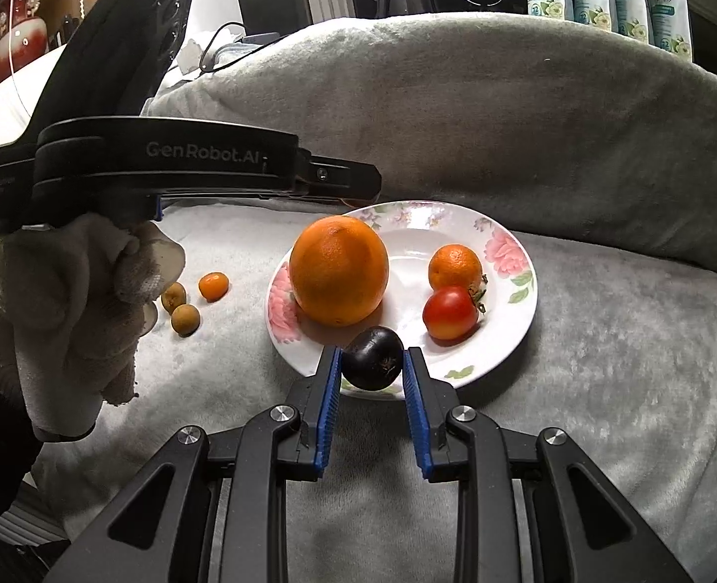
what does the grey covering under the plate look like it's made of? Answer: it looks like a soft, plush fabric.
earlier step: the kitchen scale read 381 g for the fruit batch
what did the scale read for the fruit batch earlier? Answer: 381 g
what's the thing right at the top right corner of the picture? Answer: it's a row of white and green packets with some printing on them.
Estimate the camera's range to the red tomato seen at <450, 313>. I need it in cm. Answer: 16.7
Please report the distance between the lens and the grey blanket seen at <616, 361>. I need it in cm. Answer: 14.1
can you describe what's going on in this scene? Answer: a gripper is holding a dark round fruit at the front edge of a flowery plate that has other fruit on it. the plate sits on a soft grey covered surface, with a few small fruits lying off to the left. a gloved hand and a black device are in view on the left side.
